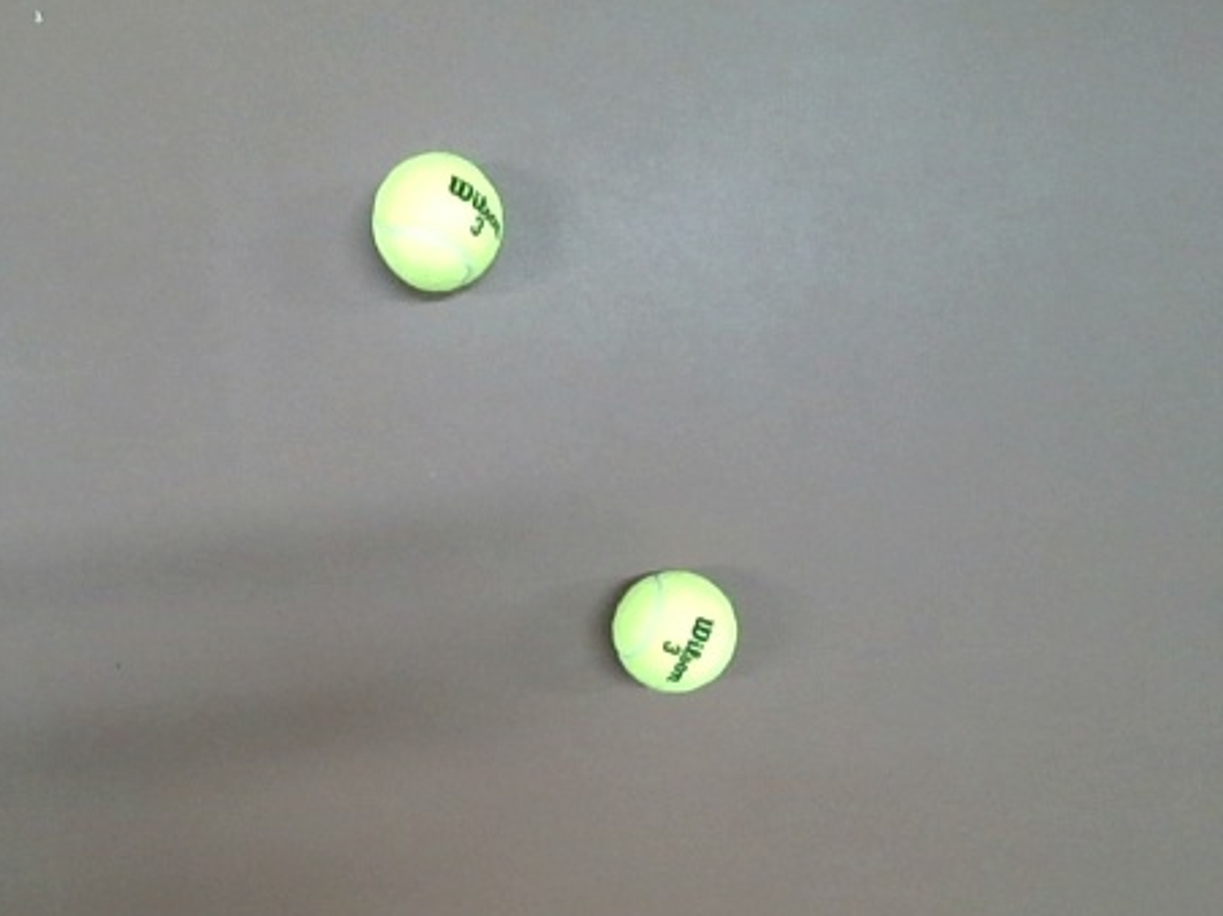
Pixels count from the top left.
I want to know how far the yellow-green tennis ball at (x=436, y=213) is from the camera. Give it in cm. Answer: 52.0 cm
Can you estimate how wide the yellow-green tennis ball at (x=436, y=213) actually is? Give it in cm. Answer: 6.6 cm
